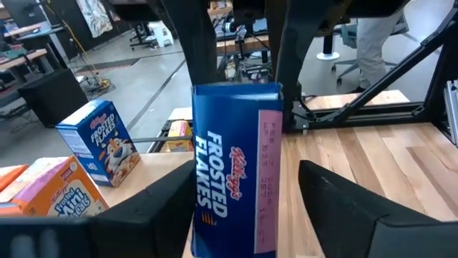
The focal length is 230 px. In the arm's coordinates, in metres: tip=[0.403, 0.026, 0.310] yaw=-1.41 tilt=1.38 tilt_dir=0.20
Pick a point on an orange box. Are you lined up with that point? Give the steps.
Orange box: at (53, 190)
Where the gripper would land if lowered vertically: (251, 171)
Gap right in the image ≈ -0.196 m
Gap up in the image ≈ 0.075 m (measured parallel to the ground, though from here the point appears below the landing spot)
Image right, in the arm's axes = (cos(yaw), sin(yaw)) = (cos(-1.41), sin(-1.41)) = (0.160, -0.987)
Image up, in the arm's axes = (-sin(yaw), cos(yaw)) = (0.987, 0.160)
Move = gap right × image right + gap up × image up = -0.196 × (0.160, -0.987) + 0.075 × (0.987, 0.160) = (0.043, 0.205) m
Goal = tip + move = (0.403, 0.026) + (0.043, 0.205) = (0.446, 0.231) m
Length of the move = √(0.043² + 0.205²) = 0.209 m
Lined up (within 0.02 m)? 0.209 ≥ 0.02, so no
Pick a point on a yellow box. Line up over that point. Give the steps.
Yellow box: at (180, 128)
Where the gripper would land if lowered vertically: (251, 171)
Gap right in the image ≈ -0.162 m
Gap up in the image ≈ 0.371 m
Image right, in the arm's axes = (cos(yaw), sin(yaw)) = (cos(-1.41), sin(-1.41)) = (0.160, -0.987)
Image up, in the arm's axes = (-sin(yaw), cos(yaw)) = (0.987, 0.160)
Move = gap right × image right + gap up × image up = -0.162 × (0.160, -0.987) + 0.371 × (0.987, 0.160) = (0.340, 0.219) m
Goal = tip + move = (0.403, 0.026) + (0.340, 0.219) = (0.743, 0.245) m
Length of the move = √(0.340² + 0.219²) = 0.404 m
Lined up before moving (within 0.02 m)? 0.404 ≥ 0.02, so no
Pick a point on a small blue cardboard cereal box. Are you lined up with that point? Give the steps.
Small blue cardboard cereal box: at (93, 131)
Where the gripper would land if lowered vertically: (251, 171)
Gap right in the image ≈ -0.222 m
Gap up in the image ≈ 0.195 m
Image right, in the arm's axes = (cos(yaw), sin(yaw)) = (cos(-1.41), sin(-1.41)) = (0.160, -0.987)
Image up, in the arm's axes = (-sin(yaw), cos(yaw)) = (0.987, 0.160)
Move = gap right × image right + gap up × image up = -0.222 × (0.160, -0.987) + 0.195 × (0.987, 0.160) = (0.157, 0.250) m
Goal = tip + move = (0.403, 0.026) + (0.157, 0.250) = (0.560, 0.276) m
Length of the move = √(0.157² + 0.250²) = 0.295 m
Lined up (within 0.02 m)? 0.295 ≥ 0.02, so no
